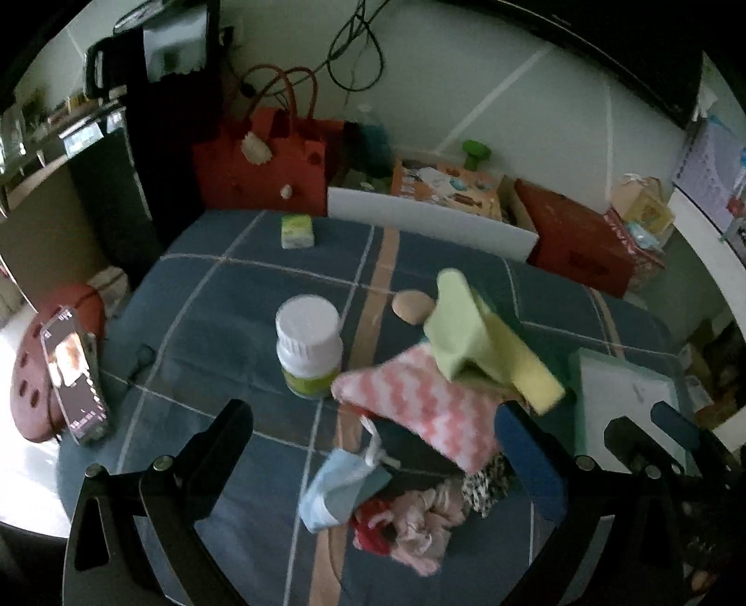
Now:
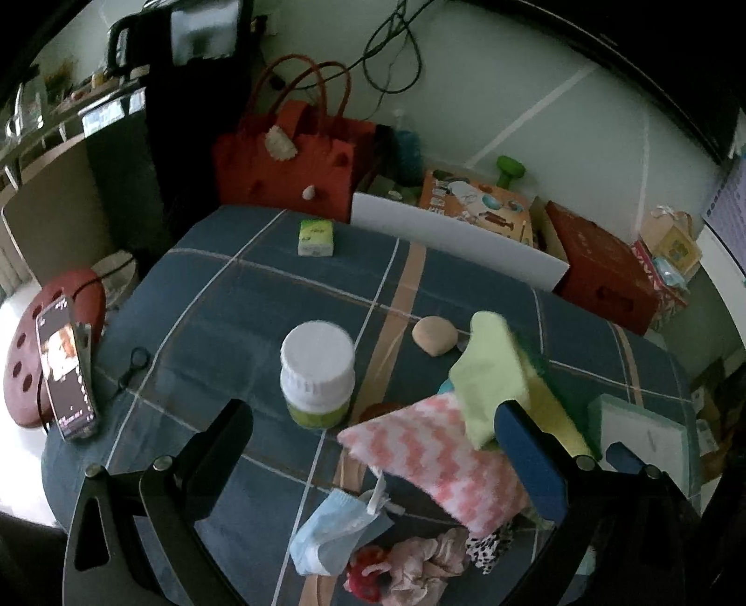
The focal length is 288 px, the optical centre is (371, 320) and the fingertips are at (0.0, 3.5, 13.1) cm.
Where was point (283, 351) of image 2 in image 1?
[278, 322]
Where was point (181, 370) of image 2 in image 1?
[185, 361]
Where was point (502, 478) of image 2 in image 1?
[479, 412]
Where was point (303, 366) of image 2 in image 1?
[296, 331]
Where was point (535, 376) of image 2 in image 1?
[489, 313]
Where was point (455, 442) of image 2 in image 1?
[431, 379]
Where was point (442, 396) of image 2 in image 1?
[419, 347]
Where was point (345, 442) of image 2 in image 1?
[337, 387]
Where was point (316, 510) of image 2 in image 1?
[319, 470]
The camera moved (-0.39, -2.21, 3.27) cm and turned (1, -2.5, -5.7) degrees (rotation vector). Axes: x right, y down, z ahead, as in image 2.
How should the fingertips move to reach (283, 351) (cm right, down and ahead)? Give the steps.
Match in image 1: (278, 322)
Lens distortion: small
Without the rotation = (278, 322) rotated by (-1, 2.5, 5.7) degrees = (292, 318)
Parallax in y = 318 - 351 = -33 px
Pixels from centre = 318 - 320 = -2 px
Depth = (focal length * move down - pixels from centre * move ahead) / parallax = (288 * (-2.21) - (-2) * 3.27) / (-33) = (-636.48 - (-6.54)) / (-33) = -629.94 / (-33) = 19.1 cm
Right of the camera ~ -6.0 cm
Down from the camera ~ 2.1 cm
Offset = (right, down, depth) - fingertips = (-6.0, 2.1, 19.1) - (0.0, 3.5, 13.1) = (-6.0, -1.4, 6.0) cm
Between the fingers? no
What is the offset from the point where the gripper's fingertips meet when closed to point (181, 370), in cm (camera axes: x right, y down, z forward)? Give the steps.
Match in image 1: (185, 361)
Lens distortion: too large to triangulate
Estimated depth ~ 25.1 cm
Right of the camera ~ -20.0 cm
Down from the camera ~ 5.2 cm
Offset = (right, down, depth) - fingertips = (-20.0, 5.2, 25.1) - (0.0, 3.5, 13.1) = (-20.0, 1.7, 12.0) cm
Between the fingers? no
